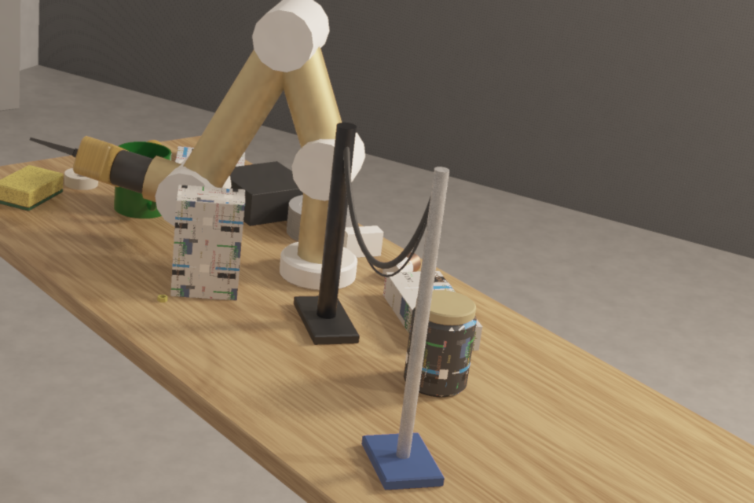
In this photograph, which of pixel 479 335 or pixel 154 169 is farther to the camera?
pixel 154 169

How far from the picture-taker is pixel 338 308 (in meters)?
2.07

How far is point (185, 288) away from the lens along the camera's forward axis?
2.08 m

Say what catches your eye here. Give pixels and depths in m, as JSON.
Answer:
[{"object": "box", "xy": [207, 242], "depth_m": 2.053}, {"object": "jar", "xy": [446, 344], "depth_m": 1.857}]

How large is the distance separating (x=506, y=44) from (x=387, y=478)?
10.733 ft

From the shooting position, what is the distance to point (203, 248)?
6.747ft

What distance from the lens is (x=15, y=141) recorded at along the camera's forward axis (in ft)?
15.96

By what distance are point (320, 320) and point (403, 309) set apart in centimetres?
12.8

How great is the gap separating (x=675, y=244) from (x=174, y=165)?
2808 millimetres

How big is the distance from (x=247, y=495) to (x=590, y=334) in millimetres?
1298

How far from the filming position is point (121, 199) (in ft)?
7.65

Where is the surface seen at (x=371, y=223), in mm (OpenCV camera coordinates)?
(-16, -89, 4540)

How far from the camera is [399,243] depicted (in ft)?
14.49

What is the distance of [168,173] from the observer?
2162mm

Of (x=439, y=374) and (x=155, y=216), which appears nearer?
(x=439, y=374)

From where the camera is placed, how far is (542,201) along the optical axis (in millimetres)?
4893

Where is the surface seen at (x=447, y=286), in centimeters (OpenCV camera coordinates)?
(10.5, 5.2, 212.9)

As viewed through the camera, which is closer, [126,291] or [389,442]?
[389,442]
